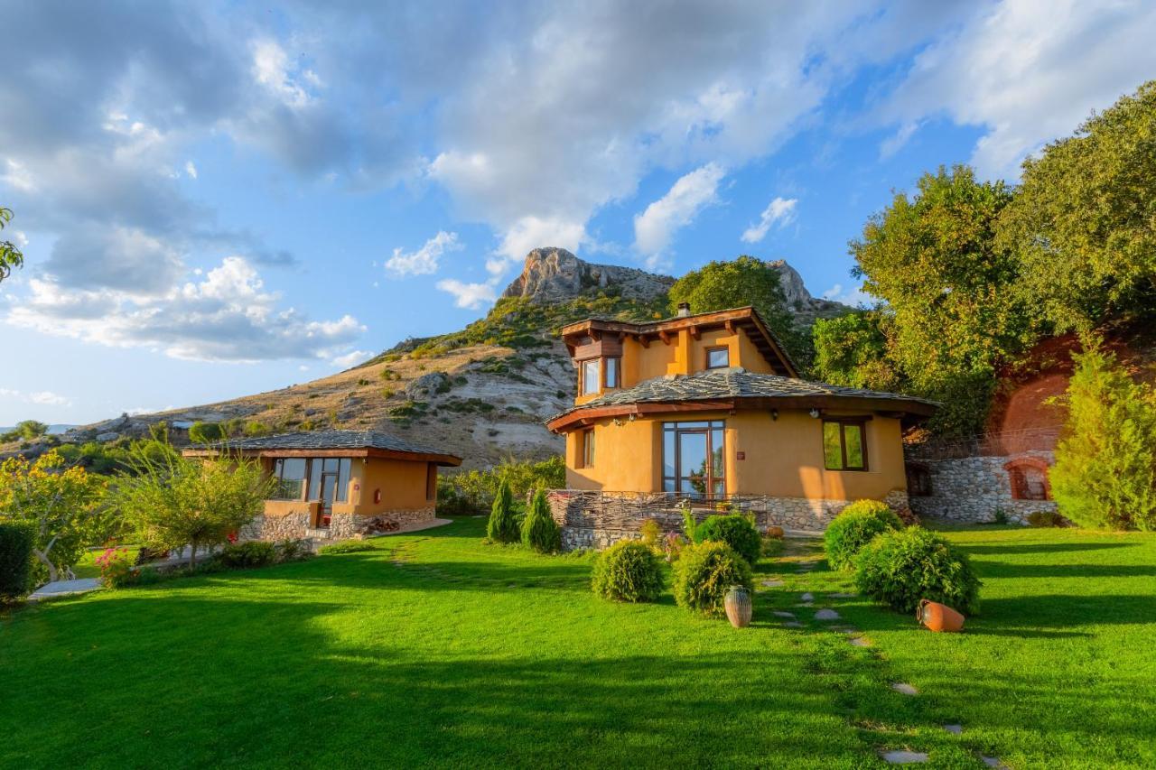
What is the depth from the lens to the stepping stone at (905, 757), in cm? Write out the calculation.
Opposite edges: (882, 757), (928, 757)
Actual size parallel to the image plane ≈ 33.0 cm
Apparent size = 928 - 882 = 46 px
Focal length ≈ 510 px
Distance from the camera = focal length * actual size / apparent size = 510 * 33.0 / 46 = 365.9 cm
